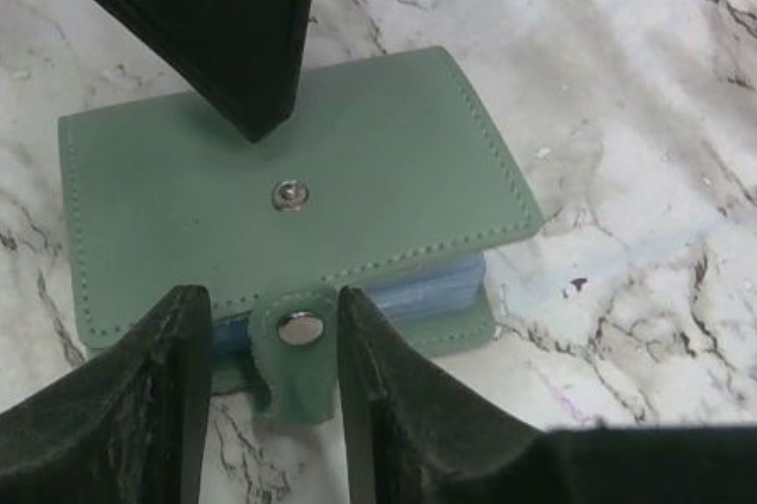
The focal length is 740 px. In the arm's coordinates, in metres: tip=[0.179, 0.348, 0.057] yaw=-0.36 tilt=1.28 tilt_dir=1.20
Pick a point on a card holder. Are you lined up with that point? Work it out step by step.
Card holder: pixel (375, 192)
Where the gripper would land if lowered straight down: (271, 316)
Gap right in the picture ≈ 0.024 m
Gap up in the picture ≈ 0.029 m
Picture right, in the arm's axes = (cos(yaw), sin(yaw)) = (cos(-0.36), sin(-0.36)) = (0.936, -0.352)
Picture up, in the arm's axes = (-sin(yaw), cos(yaw)) = (0.352, 0.936)
Move = gap right × picture right + gap up × picture up = 0.024 × (0.936, -0.352) + 0.029 × (0.352, 0.936) = (0.033, 0.019) m
Goal = tip + move = (0.179, 0.348) + (0.033, 0.019) = (0.212, 0.367) m
Distance to move = √(0.033² + 0.019²) = 0.038 m
Lined up (within 0.02 m)? 0.038 ≥ 0.02, so no
